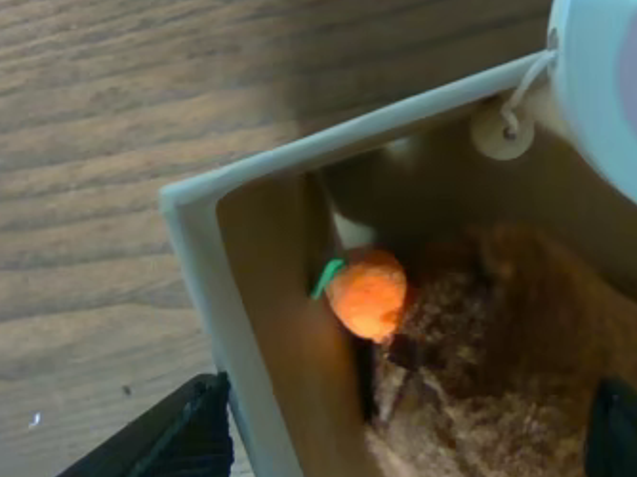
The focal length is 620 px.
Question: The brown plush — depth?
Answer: Looks like 12.3 cm.

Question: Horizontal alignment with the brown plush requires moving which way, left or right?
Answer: It's right for the brown plush.

